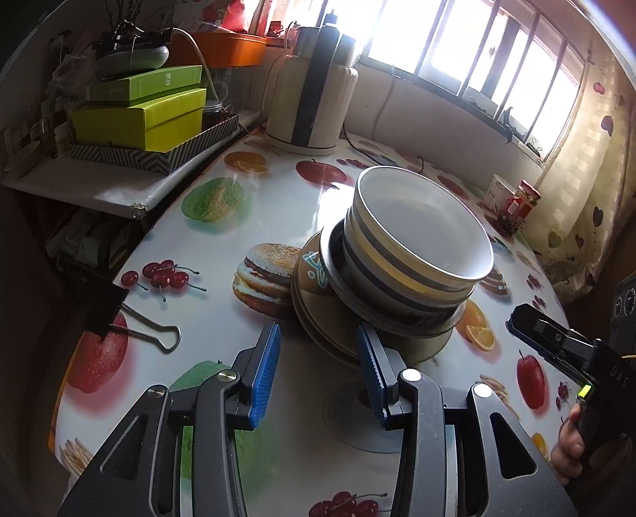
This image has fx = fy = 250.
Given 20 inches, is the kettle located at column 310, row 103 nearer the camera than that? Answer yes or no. yes
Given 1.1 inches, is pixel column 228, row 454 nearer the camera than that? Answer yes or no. no
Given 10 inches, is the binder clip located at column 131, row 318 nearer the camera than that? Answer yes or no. yes
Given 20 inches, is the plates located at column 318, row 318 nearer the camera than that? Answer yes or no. yes
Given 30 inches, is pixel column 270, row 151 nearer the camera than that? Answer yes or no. yes
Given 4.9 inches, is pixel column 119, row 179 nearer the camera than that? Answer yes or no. no
